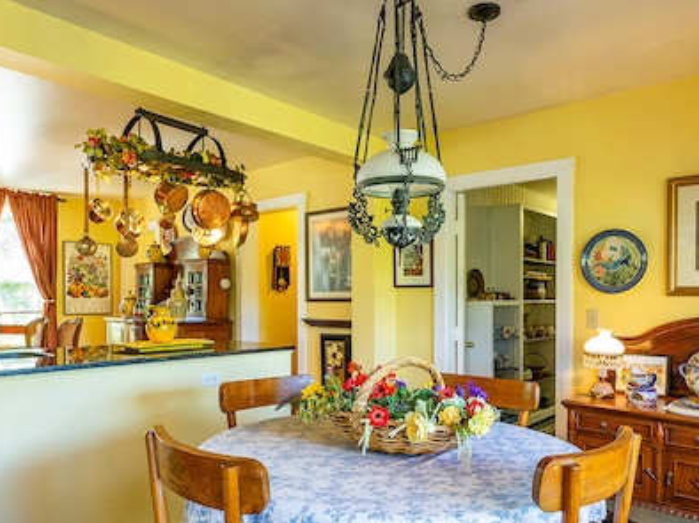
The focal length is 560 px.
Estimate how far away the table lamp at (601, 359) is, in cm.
298.0
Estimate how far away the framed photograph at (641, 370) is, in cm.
301.6
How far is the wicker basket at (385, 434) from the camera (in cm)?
163.1
